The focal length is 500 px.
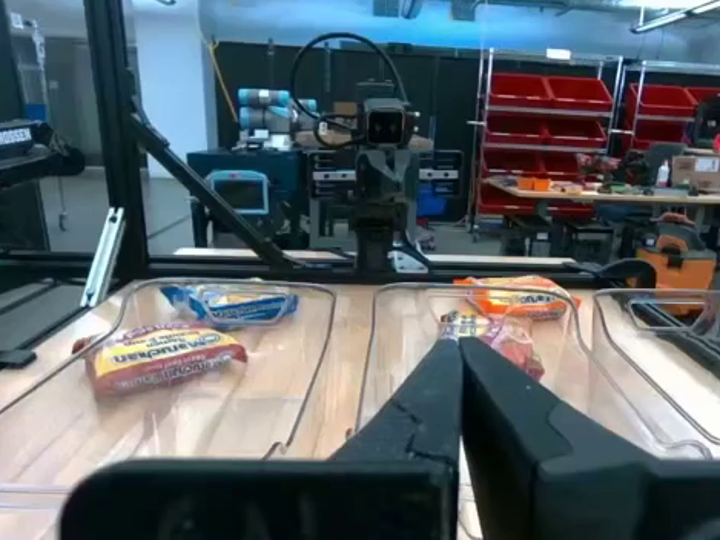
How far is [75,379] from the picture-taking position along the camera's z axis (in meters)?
0.48

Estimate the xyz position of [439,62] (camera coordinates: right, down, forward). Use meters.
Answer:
(0.649, -1.675, 3.954)

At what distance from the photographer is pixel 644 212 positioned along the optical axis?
2.87 metres

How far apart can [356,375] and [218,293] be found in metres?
0.21

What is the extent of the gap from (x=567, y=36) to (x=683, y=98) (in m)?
1.16

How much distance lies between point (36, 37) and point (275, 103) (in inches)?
73.60

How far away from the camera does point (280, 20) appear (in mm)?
4388

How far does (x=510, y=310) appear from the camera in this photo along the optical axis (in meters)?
0.61

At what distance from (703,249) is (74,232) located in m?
3.98

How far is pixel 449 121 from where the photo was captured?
4.01 metres

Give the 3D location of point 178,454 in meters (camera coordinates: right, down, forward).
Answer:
(-0.133, 0.137, 0.378)

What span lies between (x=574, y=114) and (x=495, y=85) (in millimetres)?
662

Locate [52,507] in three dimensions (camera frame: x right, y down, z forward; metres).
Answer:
(-0.193, 0.150, 0.329)

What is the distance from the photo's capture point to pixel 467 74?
3944 mm

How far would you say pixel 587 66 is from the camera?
3988 millimetres

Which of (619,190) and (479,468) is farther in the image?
(619,190)

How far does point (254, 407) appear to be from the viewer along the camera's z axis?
0.44 metres

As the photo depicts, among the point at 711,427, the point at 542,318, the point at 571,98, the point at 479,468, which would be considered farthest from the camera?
the point at 571,98

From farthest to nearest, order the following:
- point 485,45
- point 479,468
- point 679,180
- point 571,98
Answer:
point 485,45 > point 571,98 > point 679,180 > point 479,468

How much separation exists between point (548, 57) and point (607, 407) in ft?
13.89

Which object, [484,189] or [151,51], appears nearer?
[484,189]

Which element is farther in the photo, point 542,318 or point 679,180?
point 679,180

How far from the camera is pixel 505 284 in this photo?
66.0 centimetres
